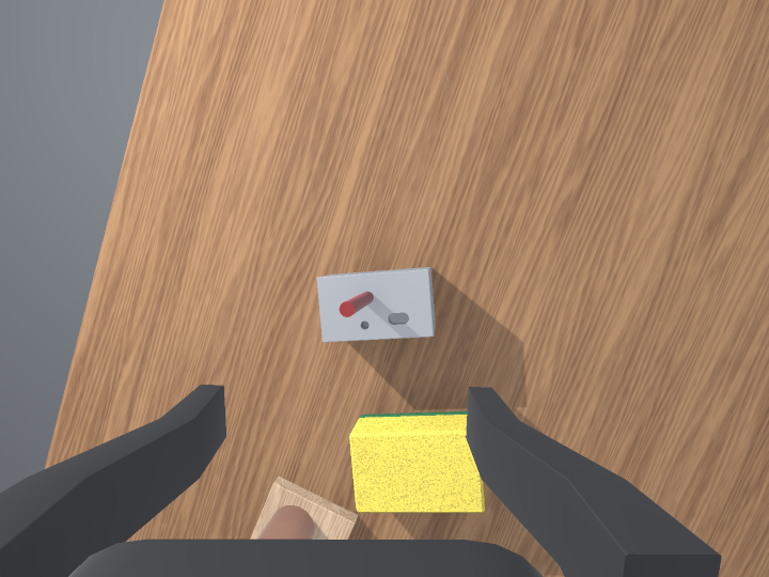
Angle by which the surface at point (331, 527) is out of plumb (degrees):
90
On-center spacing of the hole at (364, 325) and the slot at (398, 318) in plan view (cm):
2.3
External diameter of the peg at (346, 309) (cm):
0.8
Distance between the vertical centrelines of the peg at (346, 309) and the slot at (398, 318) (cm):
2.5
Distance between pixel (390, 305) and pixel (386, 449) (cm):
10.0
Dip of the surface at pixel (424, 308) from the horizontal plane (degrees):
0
